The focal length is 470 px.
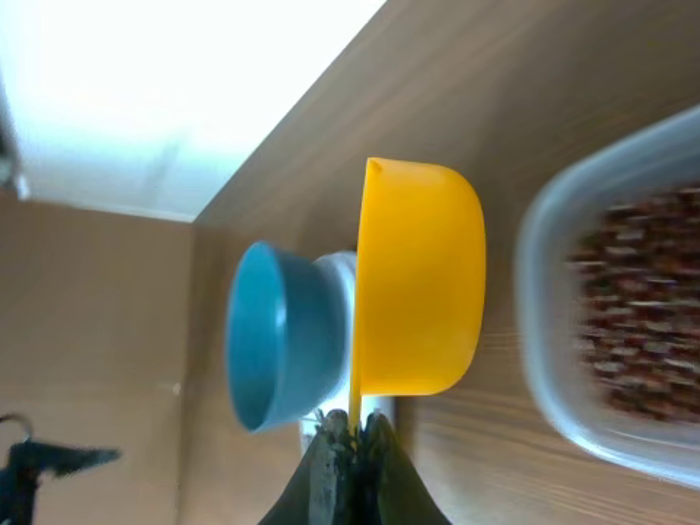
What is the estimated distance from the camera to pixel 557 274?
204 millimetres

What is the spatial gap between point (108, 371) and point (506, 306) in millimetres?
1033

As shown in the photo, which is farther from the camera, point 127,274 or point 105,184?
point 127,274

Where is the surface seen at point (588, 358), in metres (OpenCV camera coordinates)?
(0.102, 0.041, 0.198)

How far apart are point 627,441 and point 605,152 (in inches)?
4.21

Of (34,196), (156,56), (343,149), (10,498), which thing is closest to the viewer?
(10,498)

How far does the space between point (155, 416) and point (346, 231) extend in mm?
845

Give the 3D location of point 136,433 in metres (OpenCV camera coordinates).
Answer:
(-0.485, 0.390, 1.086)

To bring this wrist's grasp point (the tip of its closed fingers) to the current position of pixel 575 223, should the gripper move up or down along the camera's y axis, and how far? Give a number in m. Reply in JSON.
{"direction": "up", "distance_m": 0.051}

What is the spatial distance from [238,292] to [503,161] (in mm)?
297

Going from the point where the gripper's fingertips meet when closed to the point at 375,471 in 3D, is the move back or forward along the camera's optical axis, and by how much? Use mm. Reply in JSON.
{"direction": "back", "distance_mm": 26}

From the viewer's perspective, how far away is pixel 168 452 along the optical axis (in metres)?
1.109

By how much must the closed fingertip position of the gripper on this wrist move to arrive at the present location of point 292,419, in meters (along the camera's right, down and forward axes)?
(-0.051, 0.097, 0.303)

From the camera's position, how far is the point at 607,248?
0.197 meters

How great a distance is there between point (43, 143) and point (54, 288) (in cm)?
37.3

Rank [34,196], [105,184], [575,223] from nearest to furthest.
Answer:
[575,223] → [105,184] → [34,196]

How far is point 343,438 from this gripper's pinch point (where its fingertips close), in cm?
1.7

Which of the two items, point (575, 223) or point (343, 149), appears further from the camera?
point (343, 149)

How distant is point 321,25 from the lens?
0.529 metres

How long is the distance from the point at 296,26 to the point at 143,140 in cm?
41.0

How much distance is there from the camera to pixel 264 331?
50.7 centimetres

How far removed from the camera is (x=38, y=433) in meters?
1.001

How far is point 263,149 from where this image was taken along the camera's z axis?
80.3 cm

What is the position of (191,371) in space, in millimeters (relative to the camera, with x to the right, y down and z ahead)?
(-359, 247, 1084)

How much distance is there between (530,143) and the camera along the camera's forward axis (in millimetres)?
305

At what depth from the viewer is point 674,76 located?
0.229 m
